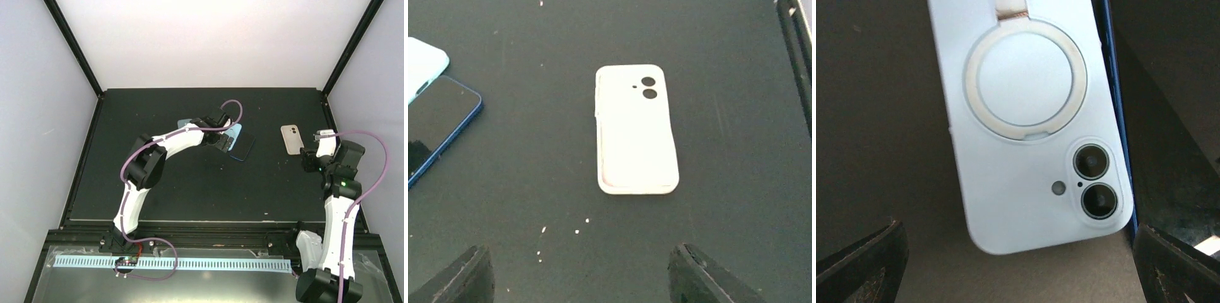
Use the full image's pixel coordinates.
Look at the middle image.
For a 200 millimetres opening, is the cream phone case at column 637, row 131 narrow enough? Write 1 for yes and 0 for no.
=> 1
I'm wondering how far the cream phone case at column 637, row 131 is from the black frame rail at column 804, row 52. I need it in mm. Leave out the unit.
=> 276
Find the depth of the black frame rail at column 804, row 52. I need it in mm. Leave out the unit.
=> 429
